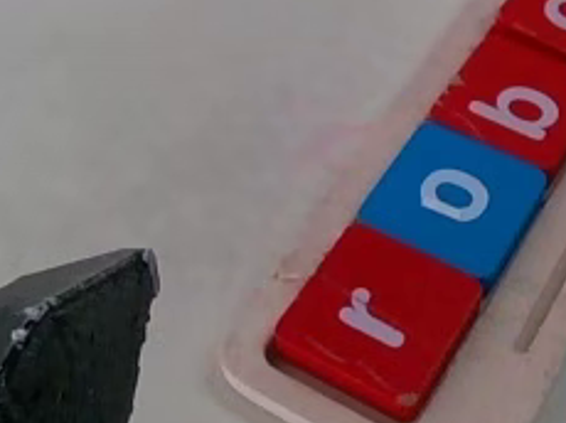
To fit around the block @ (454,197), the fingers should spread 31 millimeters.
The block @ (454,197) is at a depth of 204 millimeters.
